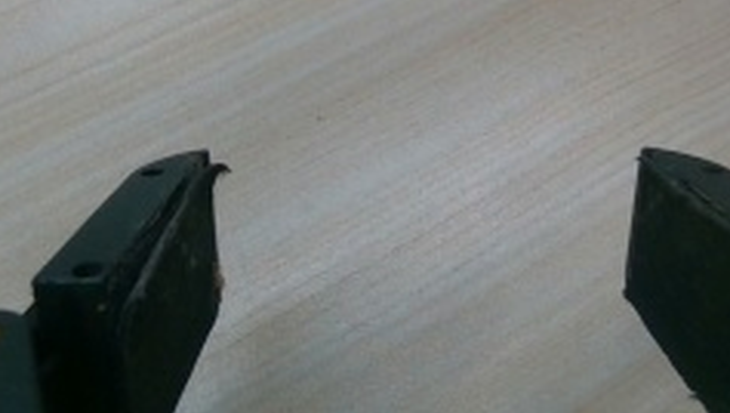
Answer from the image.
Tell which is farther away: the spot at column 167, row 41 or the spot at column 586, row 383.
The spot at column 167, row 41 is further away.

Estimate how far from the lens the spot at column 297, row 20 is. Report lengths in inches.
The spot at column 297, row 20 sits about 6.1 in away.

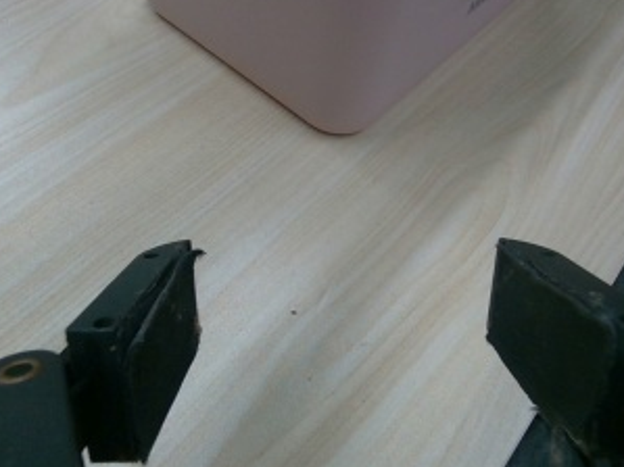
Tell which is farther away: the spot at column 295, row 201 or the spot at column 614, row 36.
The spot at column 614, row 36 is further away.

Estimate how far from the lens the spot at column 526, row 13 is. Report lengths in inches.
The spot at column 526, row 13 sits about 10.2 in away.

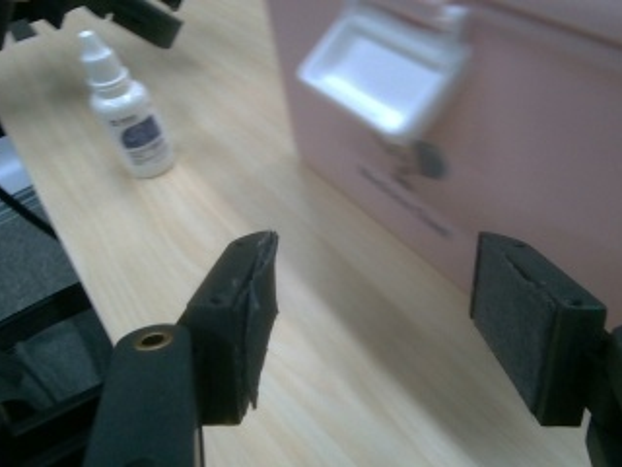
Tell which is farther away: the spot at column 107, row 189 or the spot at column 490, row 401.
The spot at column 107, row 189 is further away.

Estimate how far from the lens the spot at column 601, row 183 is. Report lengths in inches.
The spot at column 601, row 183 sits about 4.4 in away.

